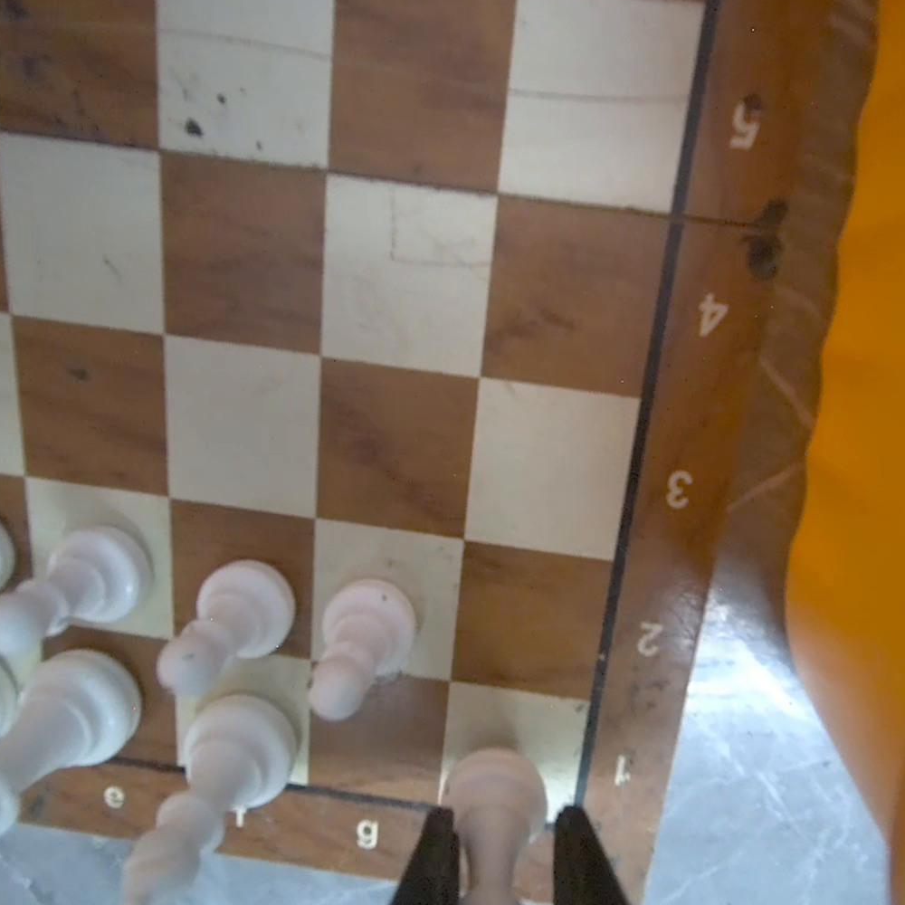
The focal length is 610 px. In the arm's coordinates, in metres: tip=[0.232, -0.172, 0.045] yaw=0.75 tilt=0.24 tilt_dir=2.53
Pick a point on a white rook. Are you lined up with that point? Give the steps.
White rook: pixel (496, 781)
Where the gripper would land: (504, 849)
Gap right in the image ~ -0.002 m
Gap up in the image ~ 0.005 m
Image right, in the arm's axes = (cos(yaw), sin(yaw)) = (cos(0.75), sin(0.75)) = (0.732, 0.682)
Image up, in the arm's axes = (-sin(yaw), cos(yaw)) = (-0.682, 0.732)
Move = gap right * image right + gap up * image up = -0.002 * (0.732, 0.682) + 0.005 * (-0.682, 0.732) = (-0.005, 0.002) m
New position = tip + move = (0.232, -0.172) + (-0.005, 0.002) = (0.227, -0.170) m
Distance to move = sqrt((-0.005)**2 + 0.002**2) = 0.005 m
Lined up (within 0.02 m)? 0.005 < 0.02, so yes
